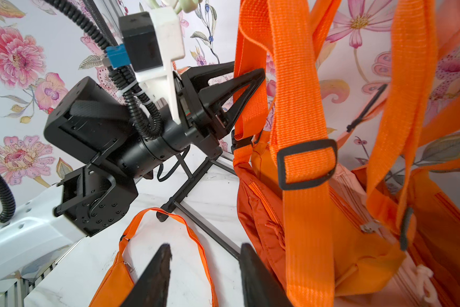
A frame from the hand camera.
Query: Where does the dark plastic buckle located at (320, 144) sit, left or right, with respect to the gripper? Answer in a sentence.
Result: With respect to the fingers, the dark plastic buckle located at (320, 144) is located on the right.
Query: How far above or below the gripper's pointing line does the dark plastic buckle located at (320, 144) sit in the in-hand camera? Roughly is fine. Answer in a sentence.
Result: To line the gripper up with the dark plastic buckle located at (320, 144) in its own frame, it must move 4 cm up.
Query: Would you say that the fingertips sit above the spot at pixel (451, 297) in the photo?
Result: Yes.
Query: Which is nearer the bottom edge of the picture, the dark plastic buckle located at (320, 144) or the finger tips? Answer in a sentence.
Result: The finger tips are closer to the bottom edge than the dark plastic buckle located at (320, 144).
